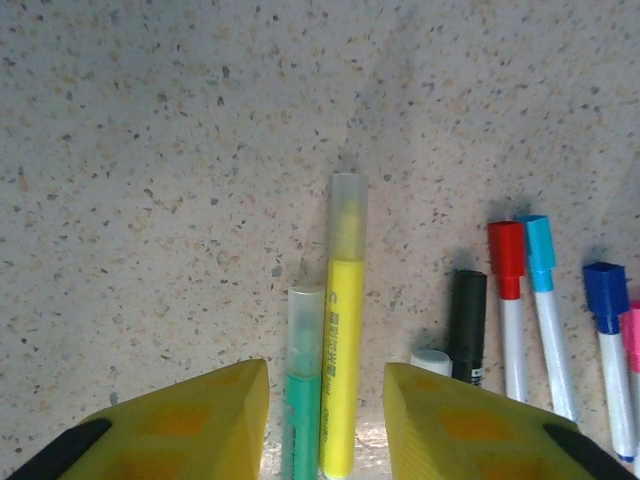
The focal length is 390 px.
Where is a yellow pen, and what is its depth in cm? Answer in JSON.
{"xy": [342, 350], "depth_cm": 16.0}
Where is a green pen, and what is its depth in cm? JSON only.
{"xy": [302, 410], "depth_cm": 16.2}
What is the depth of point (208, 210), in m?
0.159
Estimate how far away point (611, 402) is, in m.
0.193
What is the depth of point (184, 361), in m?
0.164
